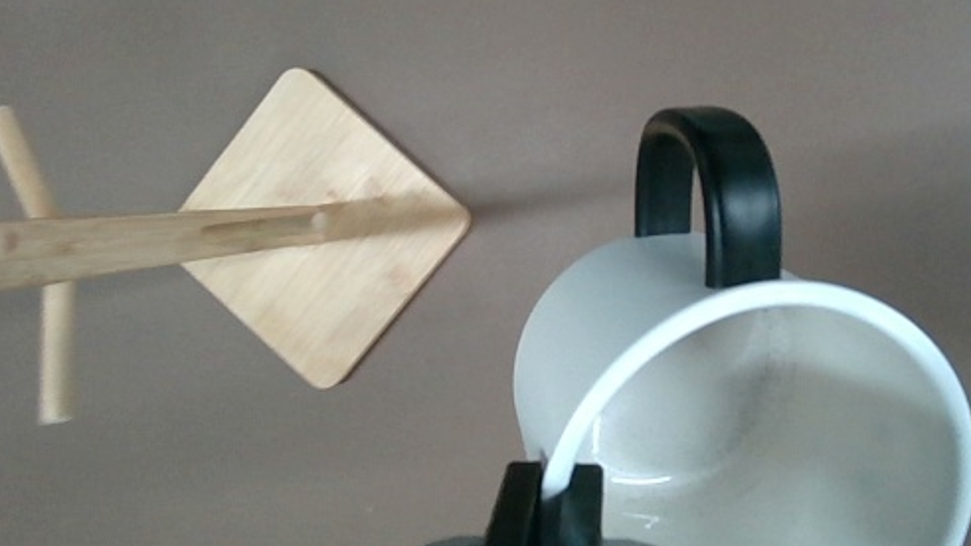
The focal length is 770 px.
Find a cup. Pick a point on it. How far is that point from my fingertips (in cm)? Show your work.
Where the fingertips would meet: at (551, 533), depth ≈ 16.4 cm
Cup: at (776, 428), depth ≈ 22.1 cm
Ahead = object depth - fingertip depth = 22.1 - 16.4 = 5.7 cm
Right of the fingertips ≈ 6.1 cm
Down from the fingertips ≈ -0.9 cm
Distance = √(ahead² + right² + down²) = √(5.7² + 6.1² + (-0.9)²) = 8.4 cm
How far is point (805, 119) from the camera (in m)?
0.48
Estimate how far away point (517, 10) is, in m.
0.50
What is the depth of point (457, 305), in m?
0.52
